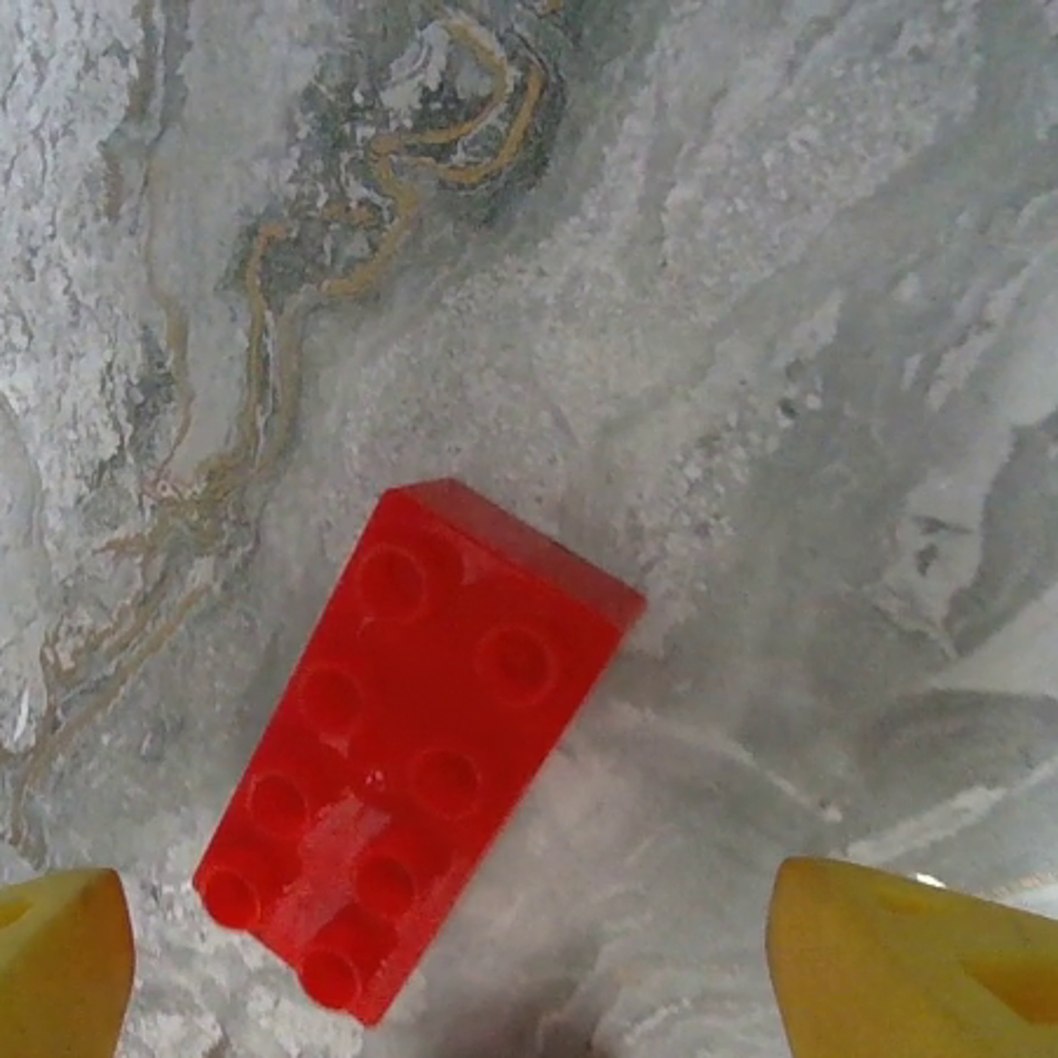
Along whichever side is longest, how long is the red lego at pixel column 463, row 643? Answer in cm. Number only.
6.5
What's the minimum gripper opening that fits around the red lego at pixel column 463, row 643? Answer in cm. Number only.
3.1
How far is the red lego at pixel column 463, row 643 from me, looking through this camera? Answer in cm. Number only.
10.6
